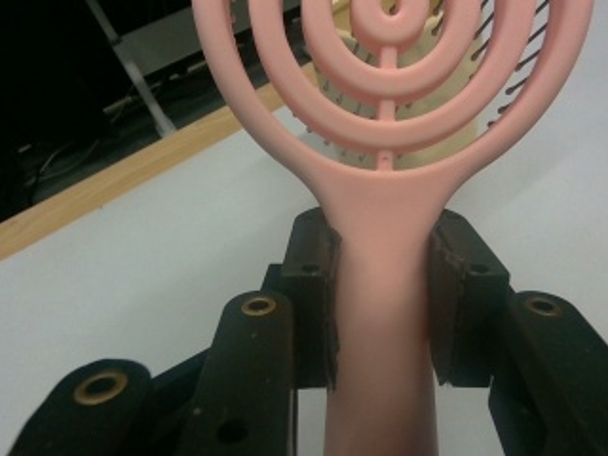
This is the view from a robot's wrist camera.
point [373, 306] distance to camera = 7.7cm.
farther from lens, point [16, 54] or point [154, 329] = Point [16, 54].
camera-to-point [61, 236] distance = 35.0cm.
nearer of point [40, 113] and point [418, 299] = Point [418, 299].
